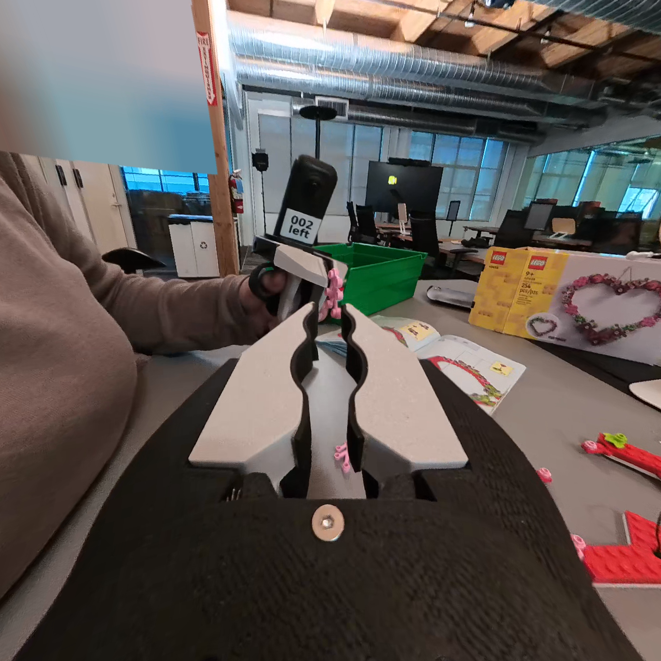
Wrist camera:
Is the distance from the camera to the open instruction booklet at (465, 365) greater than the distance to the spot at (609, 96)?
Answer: no
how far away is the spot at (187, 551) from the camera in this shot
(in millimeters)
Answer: approx. 47 millimeters
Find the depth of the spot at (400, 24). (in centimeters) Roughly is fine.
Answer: approx. 396 centimeters
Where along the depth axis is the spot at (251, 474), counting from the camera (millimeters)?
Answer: approx. 61 millimeters
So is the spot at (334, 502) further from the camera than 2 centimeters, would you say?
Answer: yes
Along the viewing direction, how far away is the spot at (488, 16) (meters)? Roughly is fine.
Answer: approx. 3.70 meters
